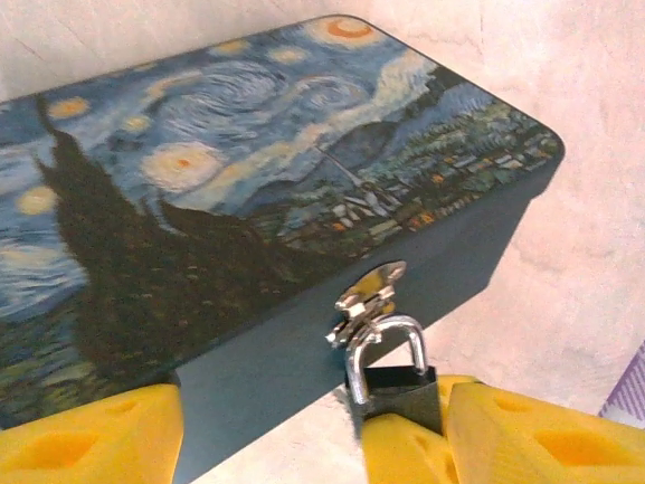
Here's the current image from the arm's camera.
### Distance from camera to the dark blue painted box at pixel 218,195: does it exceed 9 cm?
Yes

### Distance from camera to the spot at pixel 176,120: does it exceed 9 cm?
Yes

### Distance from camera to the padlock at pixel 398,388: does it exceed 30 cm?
No

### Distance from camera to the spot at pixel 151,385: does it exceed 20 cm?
No

